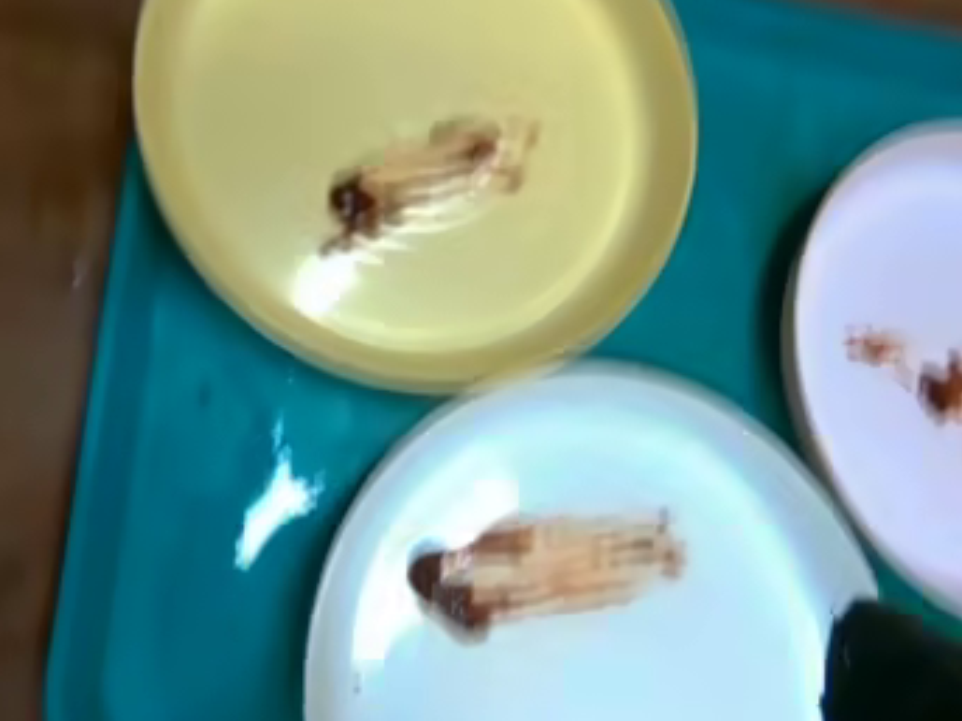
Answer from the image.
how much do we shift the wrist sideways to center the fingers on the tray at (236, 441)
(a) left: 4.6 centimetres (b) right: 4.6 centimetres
(a)
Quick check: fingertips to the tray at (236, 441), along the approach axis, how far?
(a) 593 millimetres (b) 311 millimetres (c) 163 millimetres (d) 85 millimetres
(c)
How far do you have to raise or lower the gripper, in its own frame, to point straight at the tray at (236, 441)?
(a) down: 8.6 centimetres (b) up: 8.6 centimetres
(a)
